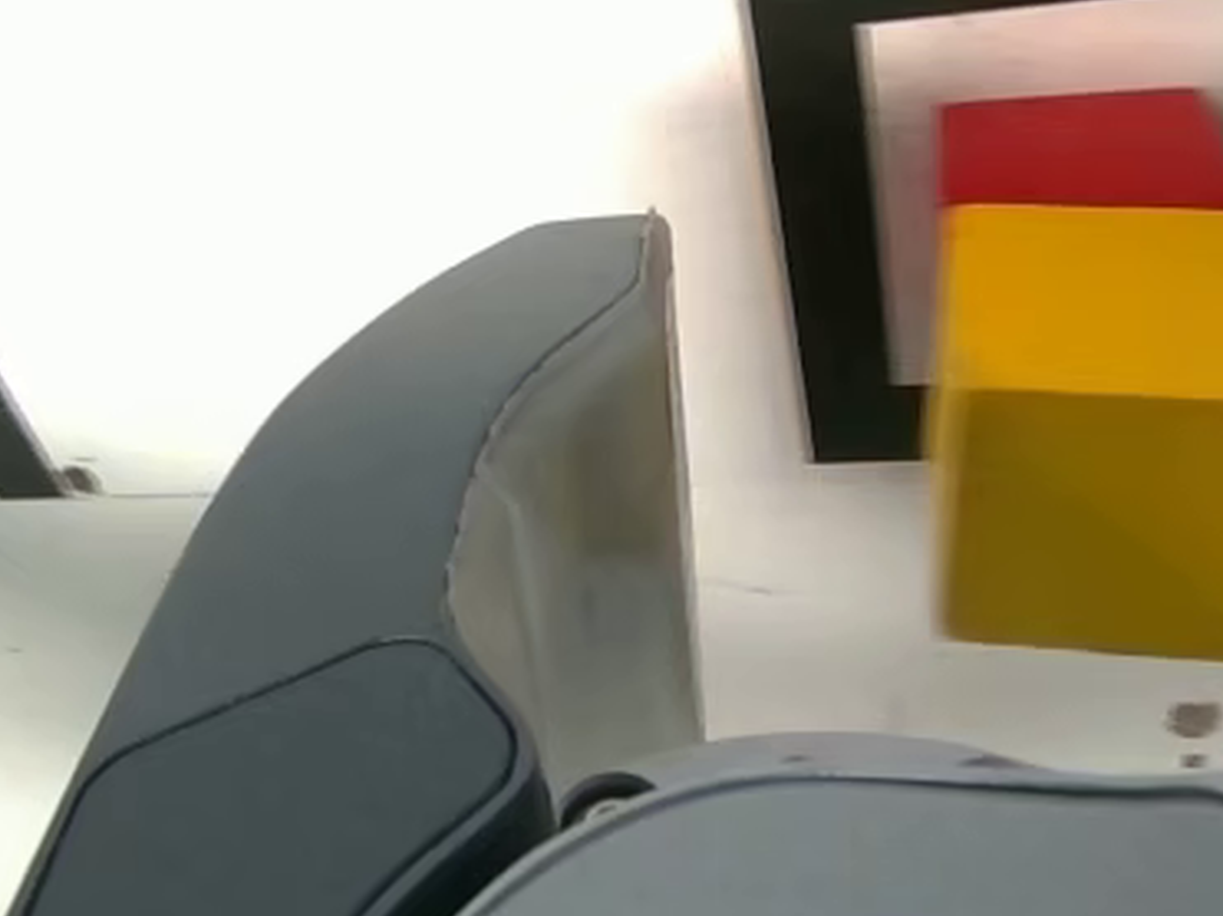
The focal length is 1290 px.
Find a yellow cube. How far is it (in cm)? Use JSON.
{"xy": [1138, 403], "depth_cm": 13.5}
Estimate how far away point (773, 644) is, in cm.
28.5
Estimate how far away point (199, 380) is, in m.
0.27
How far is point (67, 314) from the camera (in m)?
0.26
